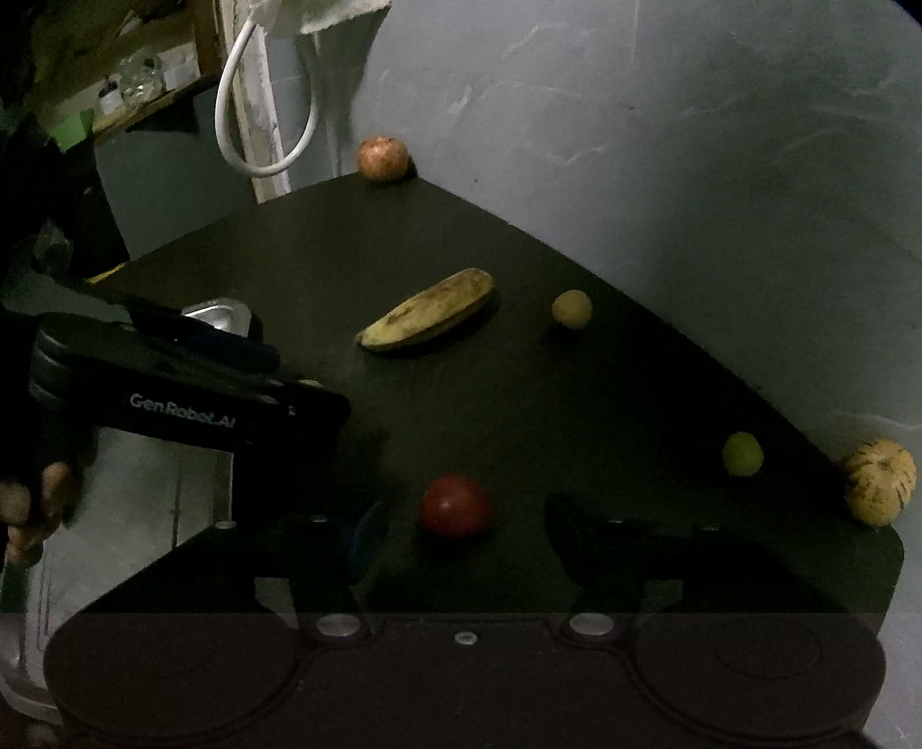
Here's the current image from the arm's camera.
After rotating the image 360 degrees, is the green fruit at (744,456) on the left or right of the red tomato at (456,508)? Right.
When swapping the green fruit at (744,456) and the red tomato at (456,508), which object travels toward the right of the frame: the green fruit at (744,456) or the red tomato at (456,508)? The red tomato.
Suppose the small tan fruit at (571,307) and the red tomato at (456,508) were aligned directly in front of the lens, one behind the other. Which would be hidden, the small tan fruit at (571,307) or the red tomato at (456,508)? The small tan fruit.
